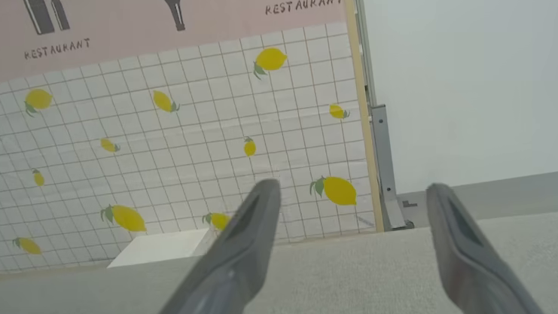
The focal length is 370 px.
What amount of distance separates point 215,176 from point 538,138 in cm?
91.4

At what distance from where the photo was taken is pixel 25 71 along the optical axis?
98.7 cm

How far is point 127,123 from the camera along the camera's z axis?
99.0cm

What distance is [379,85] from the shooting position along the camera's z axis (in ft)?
3.305

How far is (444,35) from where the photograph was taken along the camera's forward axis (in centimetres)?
93.0

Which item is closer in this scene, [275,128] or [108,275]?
[108,275]

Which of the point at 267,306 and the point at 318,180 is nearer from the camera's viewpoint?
the point at 267,306

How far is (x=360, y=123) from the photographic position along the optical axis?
2.889ft

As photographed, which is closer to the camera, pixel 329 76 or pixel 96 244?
pixel 329 76

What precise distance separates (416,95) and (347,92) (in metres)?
0.260

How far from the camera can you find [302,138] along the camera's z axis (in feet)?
3.016

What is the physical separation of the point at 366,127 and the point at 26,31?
32.49 inches

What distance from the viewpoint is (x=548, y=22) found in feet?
2.849

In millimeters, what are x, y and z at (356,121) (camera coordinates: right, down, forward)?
(188, -85, 881)

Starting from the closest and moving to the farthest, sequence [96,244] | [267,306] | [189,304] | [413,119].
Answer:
[189,304]
[267,306]
[413,119]
[96,244]

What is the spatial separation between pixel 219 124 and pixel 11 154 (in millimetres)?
576

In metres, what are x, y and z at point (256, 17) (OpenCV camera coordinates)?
(-0.047, -0.310, 0.846)

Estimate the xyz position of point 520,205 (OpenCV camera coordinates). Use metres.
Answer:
(0.742, 0.150, 1.043)

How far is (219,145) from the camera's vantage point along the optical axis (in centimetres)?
96.8

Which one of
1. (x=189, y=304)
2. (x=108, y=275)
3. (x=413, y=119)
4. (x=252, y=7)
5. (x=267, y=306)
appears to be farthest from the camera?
(x=413, y=119)

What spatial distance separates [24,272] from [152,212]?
1.620 feet

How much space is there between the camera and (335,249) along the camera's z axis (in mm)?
446

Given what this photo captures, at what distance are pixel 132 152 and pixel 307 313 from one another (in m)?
0.792
